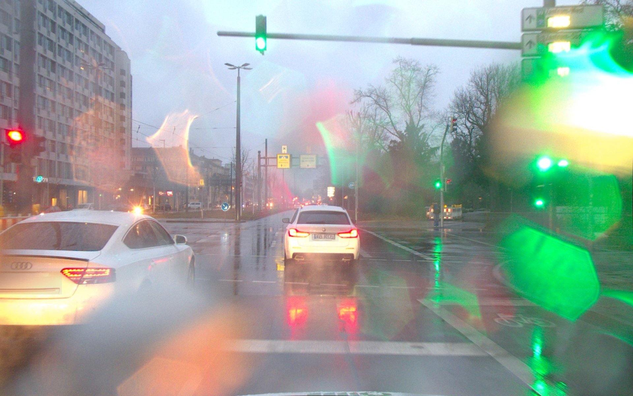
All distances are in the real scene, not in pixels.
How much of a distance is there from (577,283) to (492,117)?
4229 millimetres

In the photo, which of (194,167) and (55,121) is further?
(55,121)

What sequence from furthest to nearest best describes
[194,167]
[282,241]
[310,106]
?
[310,106], [194,167], [282,241]

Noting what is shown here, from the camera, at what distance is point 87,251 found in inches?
196

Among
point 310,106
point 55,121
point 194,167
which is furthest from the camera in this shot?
point 55,121

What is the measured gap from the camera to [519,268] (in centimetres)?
1294

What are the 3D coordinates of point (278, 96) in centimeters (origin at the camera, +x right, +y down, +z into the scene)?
(-520, -1128, 6449)

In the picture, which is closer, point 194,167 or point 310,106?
point 194,167

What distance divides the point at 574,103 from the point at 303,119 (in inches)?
2115

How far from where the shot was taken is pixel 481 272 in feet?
41.9

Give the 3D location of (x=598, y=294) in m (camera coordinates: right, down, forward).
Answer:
(4.82, 1.66, 9.27)

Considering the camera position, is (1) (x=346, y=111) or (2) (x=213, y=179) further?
(1) (x=346, y=111)

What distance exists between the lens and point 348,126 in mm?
65070

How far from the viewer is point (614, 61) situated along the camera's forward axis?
12.0 metres

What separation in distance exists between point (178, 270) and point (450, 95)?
8.13 m

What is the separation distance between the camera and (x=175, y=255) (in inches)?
287

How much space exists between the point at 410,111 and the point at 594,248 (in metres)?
50.2

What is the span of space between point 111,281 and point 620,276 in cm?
1060

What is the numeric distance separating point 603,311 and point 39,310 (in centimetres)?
715

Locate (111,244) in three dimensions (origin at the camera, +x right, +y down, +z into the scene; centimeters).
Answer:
(-213, 48, 540)

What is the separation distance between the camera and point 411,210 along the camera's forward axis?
48.7 meters

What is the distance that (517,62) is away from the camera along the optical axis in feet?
41.1

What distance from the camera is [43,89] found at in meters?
75.7
